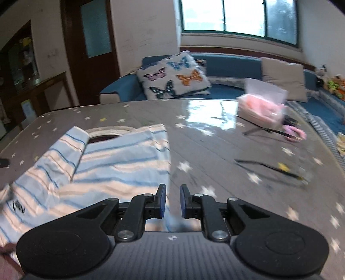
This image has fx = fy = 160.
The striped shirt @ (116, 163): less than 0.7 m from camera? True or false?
True.
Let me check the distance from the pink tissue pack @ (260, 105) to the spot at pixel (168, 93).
About 1.13 m.
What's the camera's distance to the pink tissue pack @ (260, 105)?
Its depth is about 0.35 m.
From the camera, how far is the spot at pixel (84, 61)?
Somewhere near 2.00 m.
